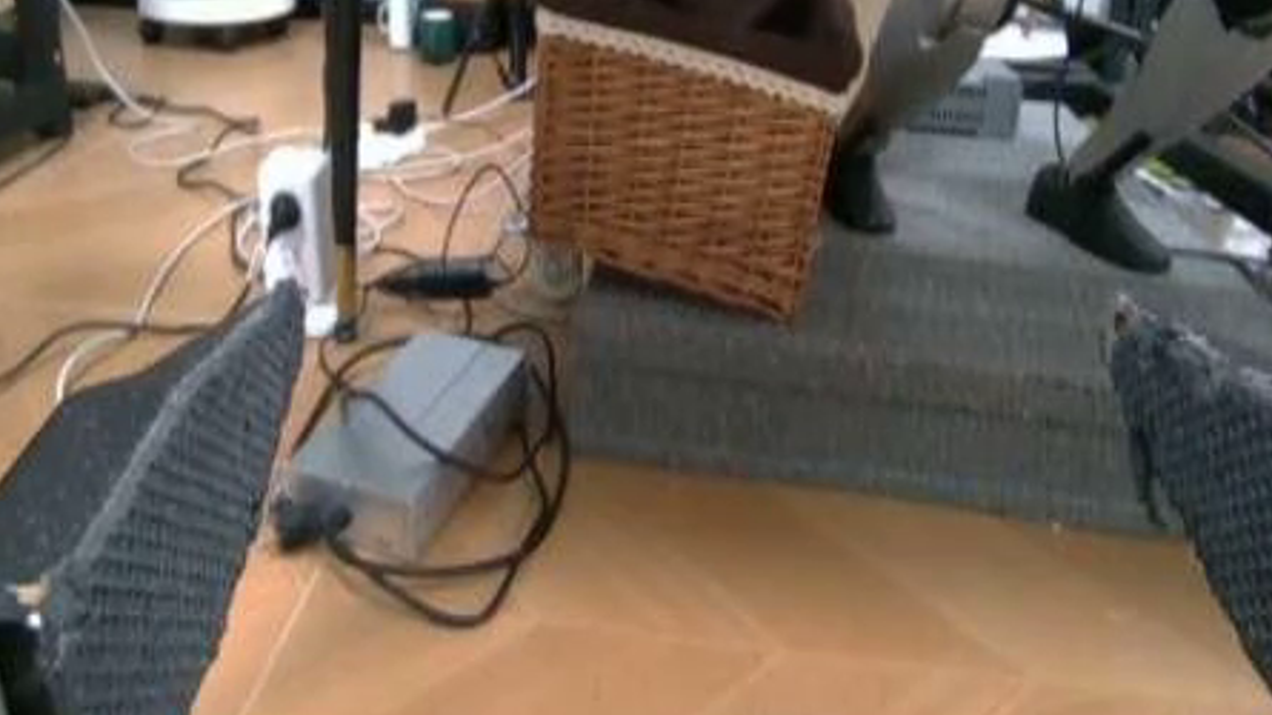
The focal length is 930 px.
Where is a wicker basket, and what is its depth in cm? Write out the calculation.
Pixel: (696, 135)
Endpoints: (537, 75), (830, 152)
Size in pixels = sqrt((830 - 537)**2 + (152 - 75)**2) = 303 px
True size ~ 29.2 cm
Depth = focal length * true size / size in pixels = 930 * 29.2 / 303 = 89.6 cm
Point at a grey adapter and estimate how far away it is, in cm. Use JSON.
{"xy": [447, 390], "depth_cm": 94.0}
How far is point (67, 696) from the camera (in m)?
0.069
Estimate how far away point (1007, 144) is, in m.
1.507
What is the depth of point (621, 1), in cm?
87.8
